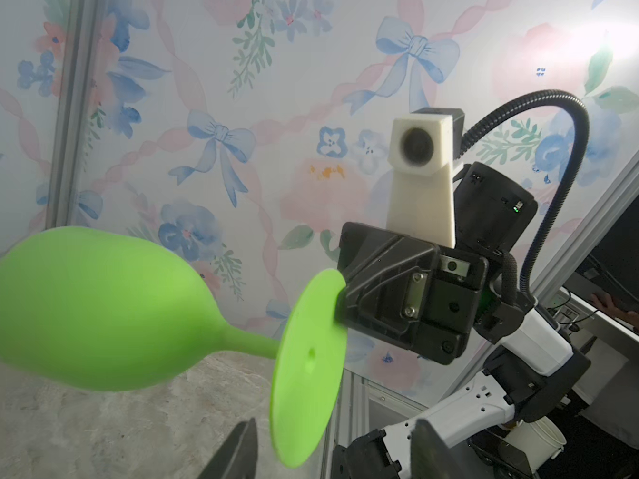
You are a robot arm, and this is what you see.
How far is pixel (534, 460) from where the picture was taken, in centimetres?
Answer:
I'd estimate 76.0 cm.
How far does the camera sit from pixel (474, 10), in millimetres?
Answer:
Roughly 531 mm from the viewpoint.
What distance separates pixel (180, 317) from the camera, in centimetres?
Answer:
Looks like 16.7 cm.
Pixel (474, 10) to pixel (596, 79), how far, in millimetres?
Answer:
About 243 mm, straight-line.
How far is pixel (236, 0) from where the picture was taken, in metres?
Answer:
Estimated at 0.590 m.
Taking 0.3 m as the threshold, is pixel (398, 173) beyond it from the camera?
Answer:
no
